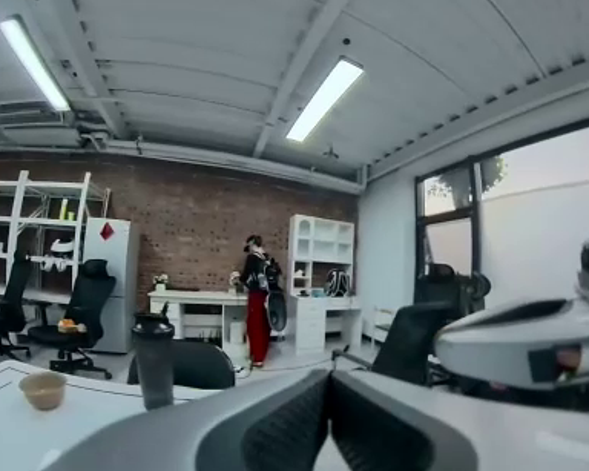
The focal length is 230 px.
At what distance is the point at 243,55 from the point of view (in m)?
1.771

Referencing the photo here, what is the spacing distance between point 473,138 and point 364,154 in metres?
1.510

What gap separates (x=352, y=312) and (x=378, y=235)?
4.092ft

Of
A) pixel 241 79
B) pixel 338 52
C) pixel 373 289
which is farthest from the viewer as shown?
pixel 373 289

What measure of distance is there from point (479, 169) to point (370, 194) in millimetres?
1775

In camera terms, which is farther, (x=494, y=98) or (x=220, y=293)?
(x=220, y=293)

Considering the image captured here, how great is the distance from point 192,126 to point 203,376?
303.4 centimetres

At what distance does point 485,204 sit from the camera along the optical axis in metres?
2.100

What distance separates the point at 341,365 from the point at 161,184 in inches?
130.58

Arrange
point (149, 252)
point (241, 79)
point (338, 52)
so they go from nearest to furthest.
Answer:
point (338, 52), point (241, 79), point (149, 252)

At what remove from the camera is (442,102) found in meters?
1.945

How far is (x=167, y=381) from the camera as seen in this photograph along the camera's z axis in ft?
1.364

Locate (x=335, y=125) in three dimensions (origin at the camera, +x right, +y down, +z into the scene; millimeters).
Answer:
(470, -1358, 2678)

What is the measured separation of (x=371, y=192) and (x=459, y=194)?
58.18 inches

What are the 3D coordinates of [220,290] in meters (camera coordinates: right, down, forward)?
(-1.043, 0.755, 3.132)

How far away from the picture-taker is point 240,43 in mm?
1640

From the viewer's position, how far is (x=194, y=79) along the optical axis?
2.034 metres

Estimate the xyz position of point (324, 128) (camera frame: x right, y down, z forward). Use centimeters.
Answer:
(35.0, -135.0, 276.6)

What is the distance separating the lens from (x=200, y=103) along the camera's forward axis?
241.7cm

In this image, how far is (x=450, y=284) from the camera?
1.890 m

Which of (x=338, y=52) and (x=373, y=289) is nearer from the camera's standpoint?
(x=338, y=52)

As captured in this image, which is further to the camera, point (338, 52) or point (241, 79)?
point (241, 79)

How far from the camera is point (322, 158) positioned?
3525 millimetres
